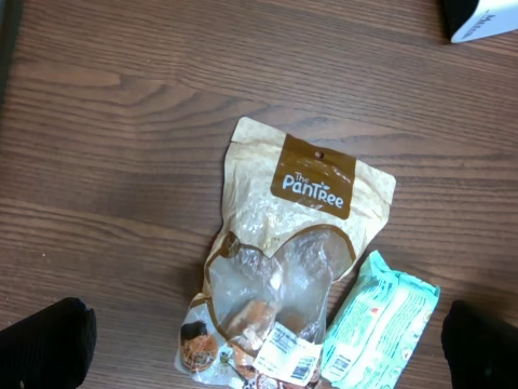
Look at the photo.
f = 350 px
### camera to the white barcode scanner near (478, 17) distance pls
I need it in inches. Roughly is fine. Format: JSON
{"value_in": 11}

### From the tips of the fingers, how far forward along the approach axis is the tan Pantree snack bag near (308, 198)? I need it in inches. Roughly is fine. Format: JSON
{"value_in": 7}

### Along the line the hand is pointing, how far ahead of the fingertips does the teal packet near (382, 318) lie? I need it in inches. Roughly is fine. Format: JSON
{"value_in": 6}

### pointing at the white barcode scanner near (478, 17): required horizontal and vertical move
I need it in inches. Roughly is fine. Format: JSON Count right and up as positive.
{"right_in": 7, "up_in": 3}

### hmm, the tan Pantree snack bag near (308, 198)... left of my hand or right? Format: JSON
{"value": "right"}

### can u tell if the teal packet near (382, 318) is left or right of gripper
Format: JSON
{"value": "right"}

